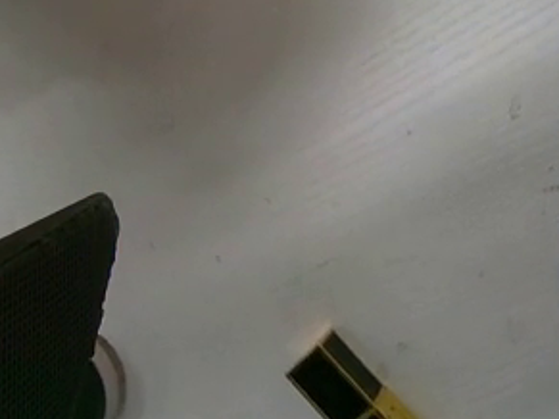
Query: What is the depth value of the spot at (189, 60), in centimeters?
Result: Approx. 36 centimeters.
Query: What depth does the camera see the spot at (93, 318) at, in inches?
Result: Approx. 6 inches.
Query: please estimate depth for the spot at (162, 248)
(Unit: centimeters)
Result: Approx. 38 centimeters.
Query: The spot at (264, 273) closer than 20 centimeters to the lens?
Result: No.
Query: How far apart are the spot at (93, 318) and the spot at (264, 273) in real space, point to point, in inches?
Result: Approx. 9 inches.
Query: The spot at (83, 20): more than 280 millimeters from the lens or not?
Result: Yes.
